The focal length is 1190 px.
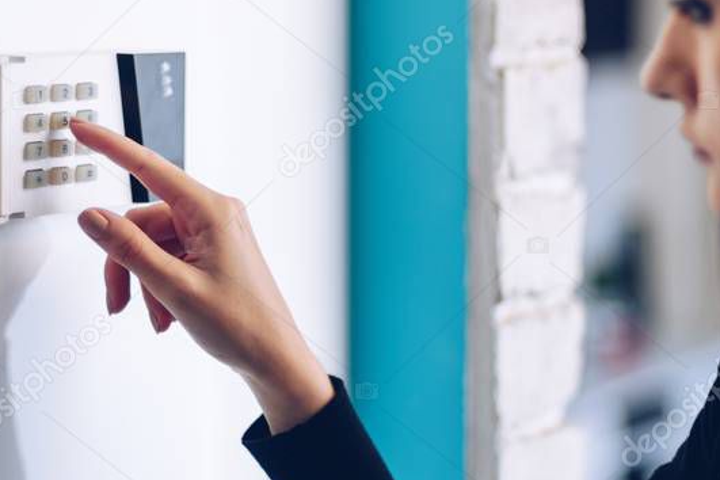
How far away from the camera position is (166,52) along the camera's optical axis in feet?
2.21

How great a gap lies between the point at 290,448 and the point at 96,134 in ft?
0.68

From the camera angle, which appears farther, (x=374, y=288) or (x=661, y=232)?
(x=661, y=232)

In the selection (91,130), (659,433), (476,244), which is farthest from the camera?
(659,433)

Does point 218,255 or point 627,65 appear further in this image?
point 627,65

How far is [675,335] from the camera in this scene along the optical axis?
1.77 metres

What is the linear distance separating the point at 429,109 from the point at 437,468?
0.92 feet

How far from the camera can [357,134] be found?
95 centimetres

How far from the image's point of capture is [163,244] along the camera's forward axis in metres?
0.67

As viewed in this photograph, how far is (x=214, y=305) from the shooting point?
0.63 metres

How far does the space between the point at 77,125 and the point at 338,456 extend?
0.77 ft

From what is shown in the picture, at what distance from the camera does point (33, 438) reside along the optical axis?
659 millimetres

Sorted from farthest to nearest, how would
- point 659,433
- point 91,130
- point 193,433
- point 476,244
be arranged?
point 659,433 → point 476,244 → point 193,433 → point 91,130

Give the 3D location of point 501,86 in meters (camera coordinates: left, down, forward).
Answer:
(-0.10, -0.11, 0.87)

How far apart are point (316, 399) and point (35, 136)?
0.22m

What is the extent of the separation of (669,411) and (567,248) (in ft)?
2.79

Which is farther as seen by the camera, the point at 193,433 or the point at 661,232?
the point at 661,232

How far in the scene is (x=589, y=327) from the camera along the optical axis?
158cm

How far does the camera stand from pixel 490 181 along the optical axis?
881mm

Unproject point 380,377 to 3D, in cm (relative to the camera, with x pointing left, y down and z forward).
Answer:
(-2, 11, 96)

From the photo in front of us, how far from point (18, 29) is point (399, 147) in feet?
1.23

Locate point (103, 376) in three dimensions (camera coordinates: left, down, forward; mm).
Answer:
(151, 80, 696)

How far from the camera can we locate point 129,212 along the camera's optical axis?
0.65 metres
